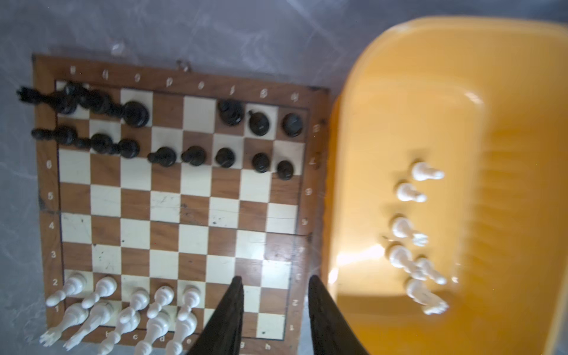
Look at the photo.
horizontal and vertical TCP correction for the yellow tub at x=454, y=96:
6.3 inches right; 2.6 inches up
depth to the cream-white pawn at x=75, y=282:
6.9 inches
lateral move to align with the cream-white pawn at x=75, y=282:
6.9 inches left
remaining TCP advance to the yellow tub:
4.8 inches
the board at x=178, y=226 left or right of hand:
left
